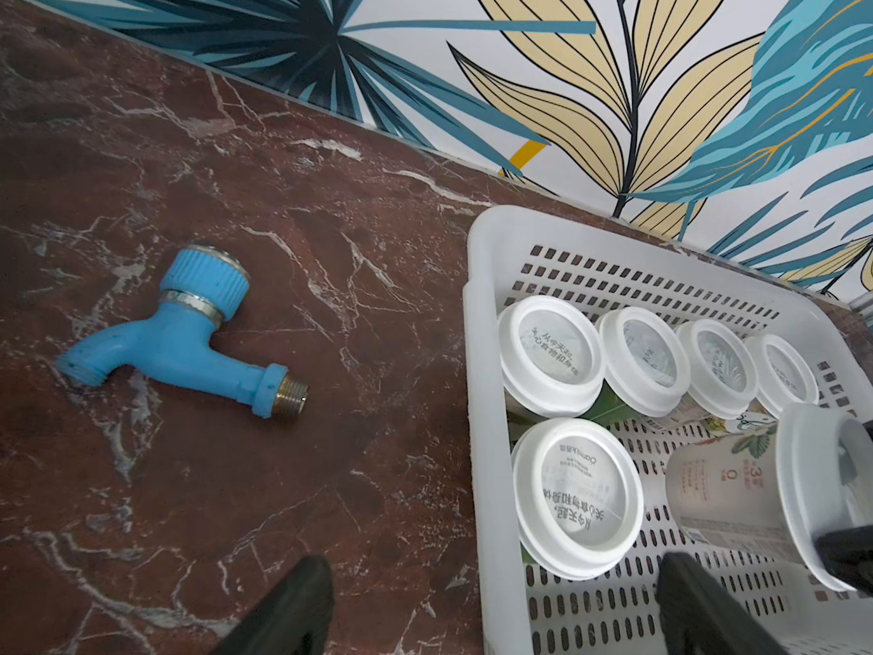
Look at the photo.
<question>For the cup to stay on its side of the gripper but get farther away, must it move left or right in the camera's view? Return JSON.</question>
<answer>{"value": "right"}</answer>
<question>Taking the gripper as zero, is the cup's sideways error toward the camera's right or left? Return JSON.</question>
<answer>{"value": "right"}</answer>
